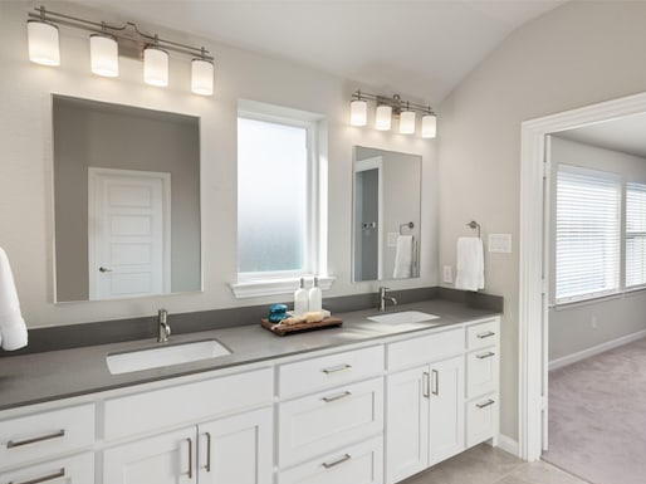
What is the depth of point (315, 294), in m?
2.391
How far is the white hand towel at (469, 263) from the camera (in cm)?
279.5
